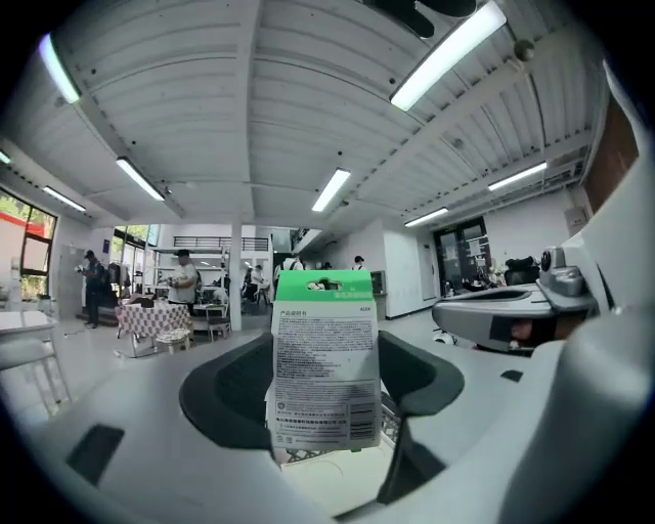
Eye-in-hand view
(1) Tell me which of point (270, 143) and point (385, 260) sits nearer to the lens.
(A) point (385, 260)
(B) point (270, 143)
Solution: (B) point (270, 143)
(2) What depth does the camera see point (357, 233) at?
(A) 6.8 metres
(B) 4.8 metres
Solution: (B) 4.8 metres
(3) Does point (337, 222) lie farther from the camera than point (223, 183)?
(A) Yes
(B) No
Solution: (A) Yes
